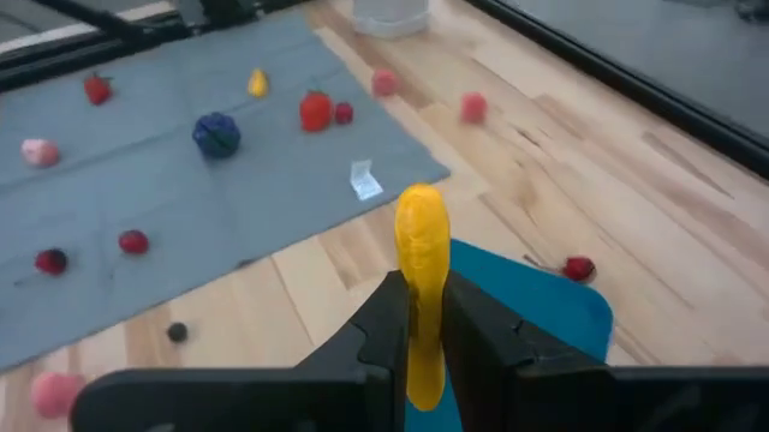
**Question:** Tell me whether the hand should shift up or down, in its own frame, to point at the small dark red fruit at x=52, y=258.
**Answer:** down

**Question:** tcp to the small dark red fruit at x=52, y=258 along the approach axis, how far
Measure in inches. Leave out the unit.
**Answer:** 9

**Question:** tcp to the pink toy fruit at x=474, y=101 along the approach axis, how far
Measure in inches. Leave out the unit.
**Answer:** 14

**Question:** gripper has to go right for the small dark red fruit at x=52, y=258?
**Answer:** no

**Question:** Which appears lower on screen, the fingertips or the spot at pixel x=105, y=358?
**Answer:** the spot at pixel x=105, y=358

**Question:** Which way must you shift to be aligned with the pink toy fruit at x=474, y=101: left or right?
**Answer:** right

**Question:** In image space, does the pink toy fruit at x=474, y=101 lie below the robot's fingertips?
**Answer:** no

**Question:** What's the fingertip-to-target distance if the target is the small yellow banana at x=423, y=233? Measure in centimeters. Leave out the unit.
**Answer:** 2

